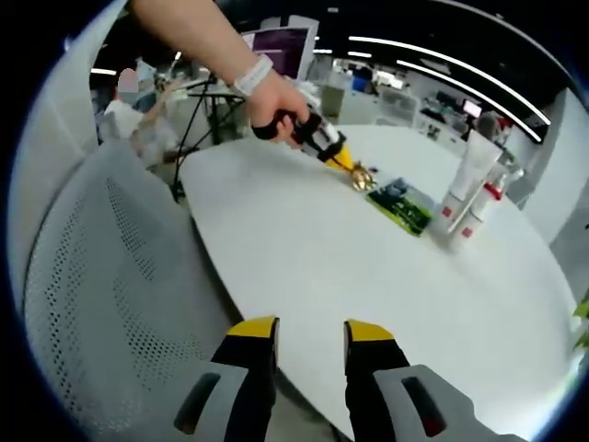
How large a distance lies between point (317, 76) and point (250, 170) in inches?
141.13

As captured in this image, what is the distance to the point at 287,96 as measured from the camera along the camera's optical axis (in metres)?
0.23

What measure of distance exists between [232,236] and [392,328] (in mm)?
221

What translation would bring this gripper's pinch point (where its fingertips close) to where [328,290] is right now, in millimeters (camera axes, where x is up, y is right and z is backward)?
(-10, 12, -76)

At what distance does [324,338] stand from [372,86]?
9.986ft

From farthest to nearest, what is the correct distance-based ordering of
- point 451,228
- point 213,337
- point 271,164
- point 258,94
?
point 271,164
point 451,228
point 258,94
point 213,337

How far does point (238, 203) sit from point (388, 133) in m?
0.73

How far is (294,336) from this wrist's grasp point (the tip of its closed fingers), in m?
0.06

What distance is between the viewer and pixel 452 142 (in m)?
1.60

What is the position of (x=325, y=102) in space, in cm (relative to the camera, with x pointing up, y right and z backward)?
(230.6, 33.6, -297.5)

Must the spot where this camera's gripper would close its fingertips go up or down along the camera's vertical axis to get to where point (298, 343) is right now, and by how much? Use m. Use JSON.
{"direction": "down", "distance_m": 0.050}

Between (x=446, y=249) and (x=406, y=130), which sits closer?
(x=446, y=249)

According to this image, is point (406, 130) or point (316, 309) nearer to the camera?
point (316, 309)

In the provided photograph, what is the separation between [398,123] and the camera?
63.32 inches

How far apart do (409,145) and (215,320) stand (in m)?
0.81

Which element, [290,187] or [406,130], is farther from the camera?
[406,130]

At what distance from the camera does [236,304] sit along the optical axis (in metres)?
0.18

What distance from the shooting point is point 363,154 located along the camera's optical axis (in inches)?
18.63

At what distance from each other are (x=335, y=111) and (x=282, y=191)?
3.56 m

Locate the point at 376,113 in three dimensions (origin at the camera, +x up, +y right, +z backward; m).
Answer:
(1.265, 0.760, -1.747)

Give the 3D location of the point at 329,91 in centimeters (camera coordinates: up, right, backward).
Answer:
(245.6, 39.4, -280.9)

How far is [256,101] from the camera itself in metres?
0.21

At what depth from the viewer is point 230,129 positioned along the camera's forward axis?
184.3cm

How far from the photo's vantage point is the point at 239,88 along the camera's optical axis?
0.19 metres

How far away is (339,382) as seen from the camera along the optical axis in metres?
0.14

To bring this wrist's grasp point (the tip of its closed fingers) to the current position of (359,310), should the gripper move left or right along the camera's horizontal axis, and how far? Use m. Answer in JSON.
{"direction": "right", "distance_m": 0.045}

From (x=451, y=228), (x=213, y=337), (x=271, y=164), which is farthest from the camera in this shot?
(x=271, y=164)
